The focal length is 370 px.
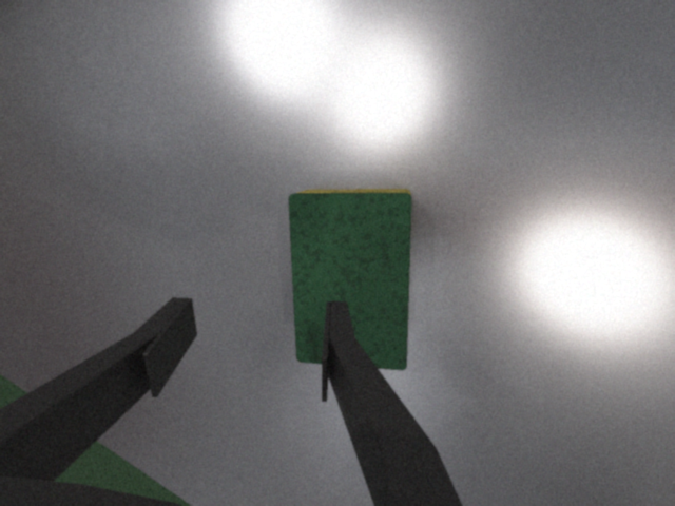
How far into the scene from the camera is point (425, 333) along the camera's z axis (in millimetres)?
207

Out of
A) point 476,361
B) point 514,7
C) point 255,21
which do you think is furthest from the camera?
point 476,361

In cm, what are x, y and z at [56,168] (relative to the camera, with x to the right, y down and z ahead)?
(-17.2, -5.2, 22.4)

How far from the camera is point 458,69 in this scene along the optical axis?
0.567 ft

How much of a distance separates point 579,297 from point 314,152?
0.16 metres

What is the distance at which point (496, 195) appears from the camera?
0.601 feet

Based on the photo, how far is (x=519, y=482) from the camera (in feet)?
0.72

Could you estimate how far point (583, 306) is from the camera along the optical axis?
7.41 inches

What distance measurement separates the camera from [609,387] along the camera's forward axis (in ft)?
0.64

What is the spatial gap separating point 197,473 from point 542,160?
298 mm

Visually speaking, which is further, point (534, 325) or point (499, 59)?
point (534, 325)

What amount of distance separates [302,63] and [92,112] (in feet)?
0.42

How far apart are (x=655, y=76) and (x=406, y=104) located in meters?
0.11

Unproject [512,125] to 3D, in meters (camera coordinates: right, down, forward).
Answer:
(0.083, -0.061, 0.174)

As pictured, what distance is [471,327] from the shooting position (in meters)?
0.20

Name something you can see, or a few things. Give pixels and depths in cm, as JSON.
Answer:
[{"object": "sponge", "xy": [352, 268], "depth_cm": 17.3}]

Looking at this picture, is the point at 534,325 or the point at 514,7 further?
the point at 534,325

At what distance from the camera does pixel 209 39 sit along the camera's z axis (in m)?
0.19
